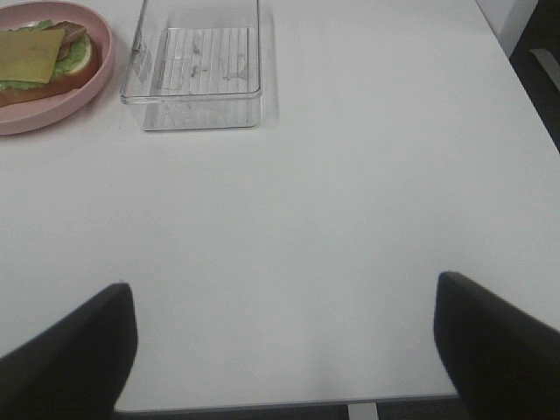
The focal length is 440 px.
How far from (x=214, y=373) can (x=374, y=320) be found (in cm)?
12.2

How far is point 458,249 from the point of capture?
362 millimetres

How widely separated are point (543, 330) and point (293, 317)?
0.258 m

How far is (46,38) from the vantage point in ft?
1.574

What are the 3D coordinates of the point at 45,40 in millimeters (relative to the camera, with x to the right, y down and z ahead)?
(-253, -166, 478)

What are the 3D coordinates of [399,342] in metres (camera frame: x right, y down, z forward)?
(0.087, 0.108, 0.321)

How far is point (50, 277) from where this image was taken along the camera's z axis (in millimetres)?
356

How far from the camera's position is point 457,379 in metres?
0.109

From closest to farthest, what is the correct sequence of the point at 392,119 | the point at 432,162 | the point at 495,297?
the point at 495,297 → the point at 432,162 → the point at 392,119

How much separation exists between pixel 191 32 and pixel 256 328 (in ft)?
1.232

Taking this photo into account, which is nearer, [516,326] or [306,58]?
[516,326]

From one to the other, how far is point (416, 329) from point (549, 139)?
0.795 ft

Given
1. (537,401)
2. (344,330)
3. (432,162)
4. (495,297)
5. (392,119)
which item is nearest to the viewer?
(537,401)

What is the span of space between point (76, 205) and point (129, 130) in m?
0.095

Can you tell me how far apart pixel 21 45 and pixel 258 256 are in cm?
35.4

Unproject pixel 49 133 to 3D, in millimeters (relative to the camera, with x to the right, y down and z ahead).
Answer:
(-233, -61, 447)

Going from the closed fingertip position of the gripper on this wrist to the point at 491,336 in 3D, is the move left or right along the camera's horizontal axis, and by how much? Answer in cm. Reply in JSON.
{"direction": "right", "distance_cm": 4.4}

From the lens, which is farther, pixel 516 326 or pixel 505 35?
pixel 505 35

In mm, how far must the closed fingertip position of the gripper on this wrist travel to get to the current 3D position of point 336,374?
215

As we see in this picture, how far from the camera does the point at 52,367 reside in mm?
79

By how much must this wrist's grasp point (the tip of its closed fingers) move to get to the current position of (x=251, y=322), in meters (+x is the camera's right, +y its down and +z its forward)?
(-0.022, 0.066, 0.211)

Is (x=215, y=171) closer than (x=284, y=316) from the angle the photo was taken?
No

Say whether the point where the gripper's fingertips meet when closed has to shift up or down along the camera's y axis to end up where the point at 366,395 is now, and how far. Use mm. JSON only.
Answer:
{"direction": "down", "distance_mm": 106}

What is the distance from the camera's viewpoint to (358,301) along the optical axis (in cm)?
33.9

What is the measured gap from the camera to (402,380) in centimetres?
30.6

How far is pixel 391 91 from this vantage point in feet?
1.542

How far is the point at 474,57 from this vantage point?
1.629 feet
